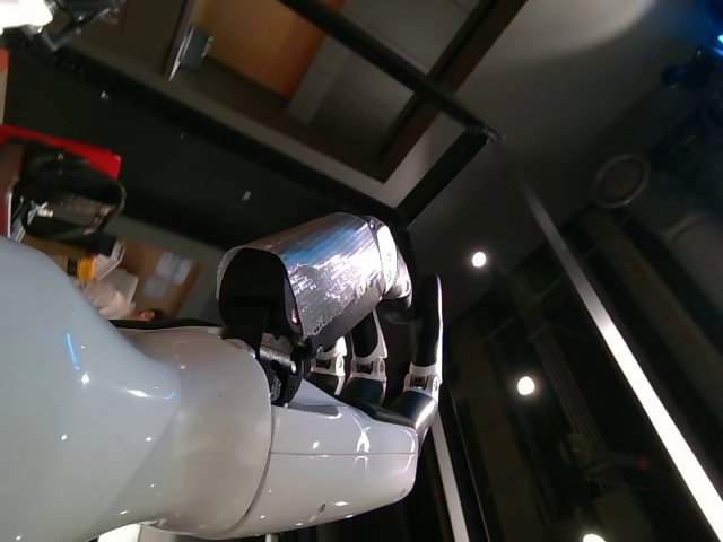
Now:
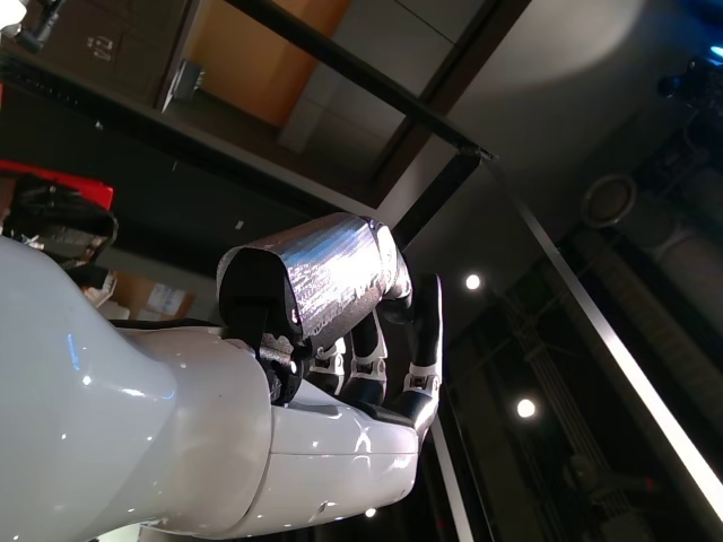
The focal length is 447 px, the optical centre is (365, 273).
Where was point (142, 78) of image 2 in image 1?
[150, 44]
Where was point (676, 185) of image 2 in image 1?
[690, 167]
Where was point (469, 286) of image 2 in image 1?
[475, 263]
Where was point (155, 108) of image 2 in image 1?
[162, 75]
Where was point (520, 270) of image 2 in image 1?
[527, 249]
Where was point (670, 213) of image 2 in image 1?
[683, 196]
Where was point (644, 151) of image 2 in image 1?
[660, 131]
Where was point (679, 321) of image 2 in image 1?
[684, 305]
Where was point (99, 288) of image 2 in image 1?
[108, 255]
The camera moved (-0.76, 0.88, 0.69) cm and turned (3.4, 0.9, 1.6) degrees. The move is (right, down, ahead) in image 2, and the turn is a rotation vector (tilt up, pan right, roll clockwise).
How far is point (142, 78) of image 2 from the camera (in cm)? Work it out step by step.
Same point in image 1: (150, 44)
Lens distortion: small
Corrected for the turn = (150, 44) rotated by (-3.4, -0.9, -1.6) degrees = (142, 81)
Disparity in y = 81 − 78 = 3 px, too small to triangulate
Depth ≈ 234.2 cm
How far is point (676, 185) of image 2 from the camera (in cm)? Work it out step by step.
Same point in image 1: (690, 167)
Lens distortion: small
Corrected for the turn = (690, 167) rotated by (-3.4, -0.9, -1.6) degrees = (673, 187)
Disparity in x = 673 − 676 = -3 px, too small to triangulate
Depth ≈ 289.7 cm
